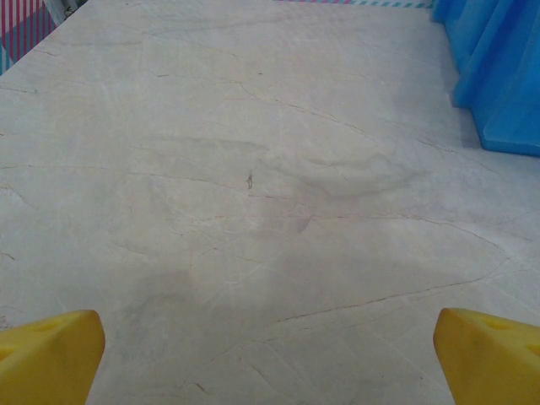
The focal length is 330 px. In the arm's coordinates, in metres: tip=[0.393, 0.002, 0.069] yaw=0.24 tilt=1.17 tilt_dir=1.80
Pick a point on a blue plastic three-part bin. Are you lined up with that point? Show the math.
Blue plastic three-part bin: pixel (494, 34)
Where the gripper would land if it went straight down: (266, 374)
Error right in the image ~ 0.134 m
Error up in the image ~ 0.163 m
Image right, in the arm's axes = (cos(yaw), sin(yaw)) = (cos(0.24), sin(0.24)) = (0.971, 0.238)
Image up, in the arm's axes = (-sin(yaw), cos(yaw)) = (-0.238, 0.971)
Move = error right * image right + error up * image up = 0.134 * (0.971, 0.238) + 0.163 * (-0.238, 0.971) = (0.091, 0.190) m
Goal = tip + move = (0.393, 0.002) + (0.091, 0.190) = (0.484, 0.192) m
Distance to move = sqrt(0.091**2 + 0.190**2) = 0.211 m
Lined up (within 0.02 m)? 0.211 >= 0.02, so no
